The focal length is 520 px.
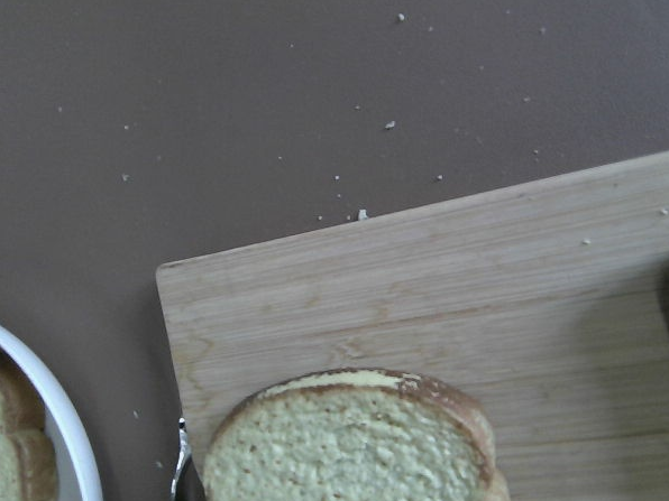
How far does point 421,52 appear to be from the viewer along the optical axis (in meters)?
0.196

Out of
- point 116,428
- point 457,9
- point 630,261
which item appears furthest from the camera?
point 116,428

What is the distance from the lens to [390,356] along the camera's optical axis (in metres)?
0.186

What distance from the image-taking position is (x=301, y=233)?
0.194 meters

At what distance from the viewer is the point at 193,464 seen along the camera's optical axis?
22.4 cm

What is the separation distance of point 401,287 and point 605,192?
73 millimetres

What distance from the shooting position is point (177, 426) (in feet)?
0.751

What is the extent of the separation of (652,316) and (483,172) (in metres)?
0.074

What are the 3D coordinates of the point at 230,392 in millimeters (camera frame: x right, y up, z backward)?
(-40, -55, -202)

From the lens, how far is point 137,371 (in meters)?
0.234

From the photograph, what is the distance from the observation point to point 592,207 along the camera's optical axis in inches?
6.58

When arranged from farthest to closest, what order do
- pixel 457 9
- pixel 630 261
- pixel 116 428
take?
pixel 116 428, pixel 457 9, pixel 630 261

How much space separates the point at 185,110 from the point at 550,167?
0.150 meters

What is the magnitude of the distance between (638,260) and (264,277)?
12.8 cm

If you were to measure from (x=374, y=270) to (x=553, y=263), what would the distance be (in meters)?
0.060

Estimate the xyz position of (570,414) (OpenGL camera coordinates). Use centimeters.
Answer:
(7.9, -5.5, -17.2)

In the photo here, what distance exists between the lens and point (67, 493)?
0.796 ft

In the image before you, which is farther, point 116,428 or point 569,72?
point 116,428

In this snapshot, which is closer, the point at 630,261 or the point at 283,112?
the point at 630,261

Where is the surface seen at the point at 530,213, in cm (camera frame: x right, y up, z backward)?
(6.5, 1.2, -17.2)

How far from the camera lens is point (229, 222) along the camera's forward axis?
220 mm
